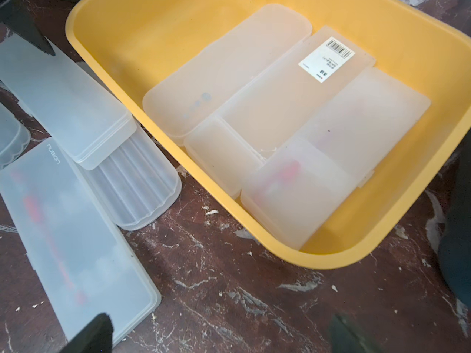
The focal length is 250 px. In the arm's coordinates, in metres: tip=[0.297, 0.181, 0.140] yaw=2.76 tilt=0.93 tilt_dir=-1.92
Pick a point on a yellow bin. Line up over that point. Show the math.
Yellow bin: at (142, 25)
Where the gripper would land: (226, 321)
Offset right in the picture ≈ -0.107 m
Offset up in the picture ≈ 0.318 m
Picture right, in the arm's axes = (cos(yaw), sin(yaw)) = (cos(2.76), sin(2.76)) = (-0.928, 0.372)
Picture up, in the arm's axes = (-sin(yaw), cos(yaw)) = (-0.372, -0.928)
Move = offset right × picture right + offset up × picture up = -0.107 × (-0.928, 0.372) + 0.318 × (-0.372, -0.928) = (-0.019, -0.335) m
New position = tip + move = (0.297, 0.181) + (-0.019, -0.335) = (0.278, -0.154) m
Distance to move = √((-0.019)² + (-0.335)²) = 0.336 m
Lined up before moving (within 0.02 m)? 0.336 ≥ 0.02, so no
